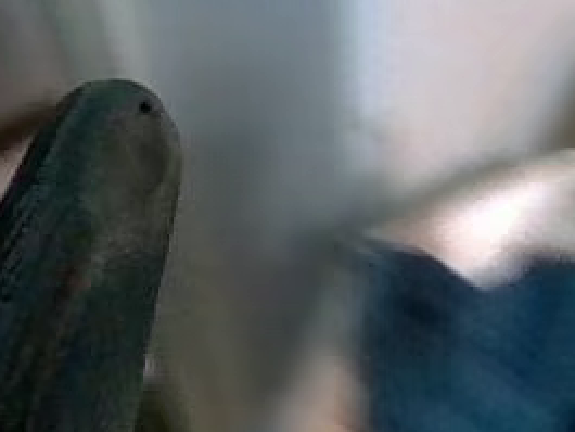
Seen from the camera, the blue garment @ (552, 407) lies at a depth of 0.202 m.
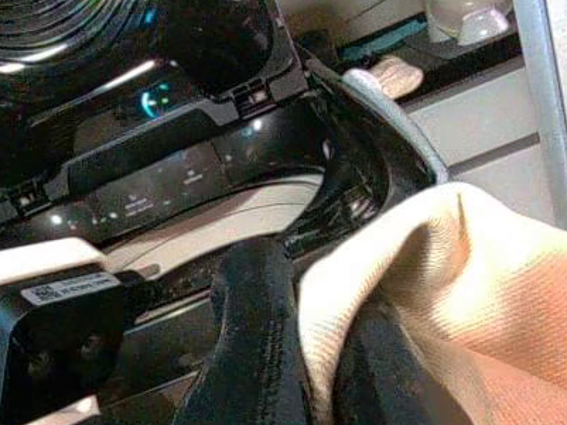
Seen from the camera, the cloth @ (542, 390) lies at a depth of 0.096 m.
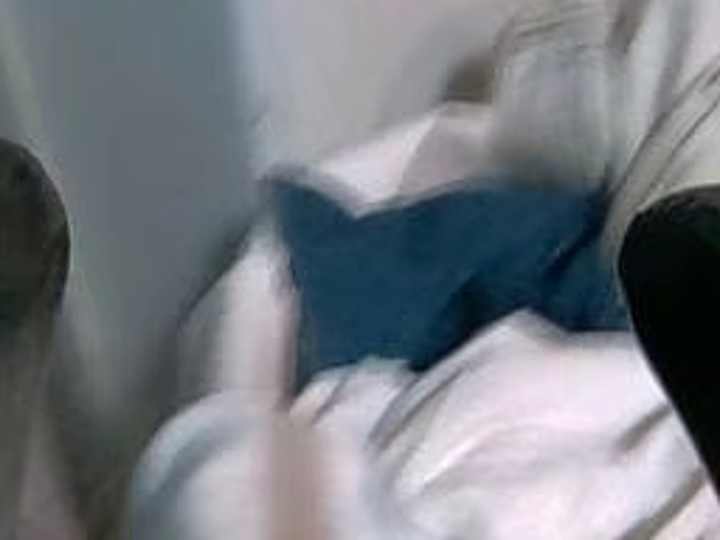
Seen from the camera, the blue garment @ (423, 274) lies at a depth of 0.323 m.
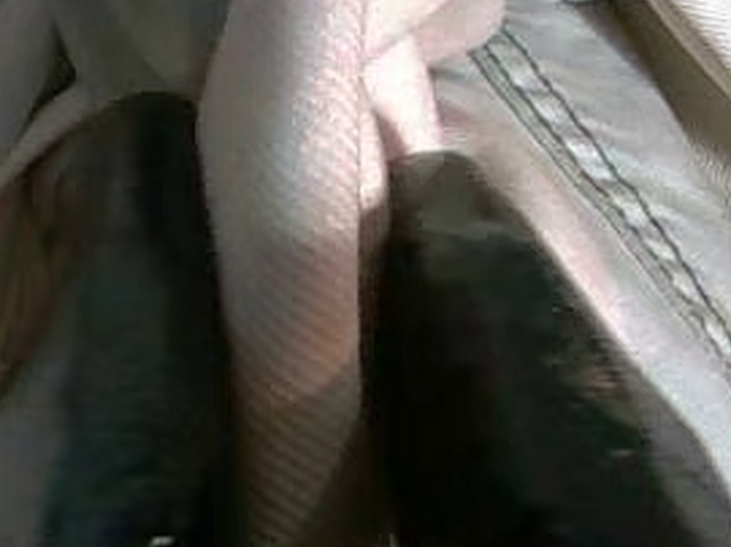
Seen from the camera, the surface at (615, 423) lies at a depth of 0.064 m.
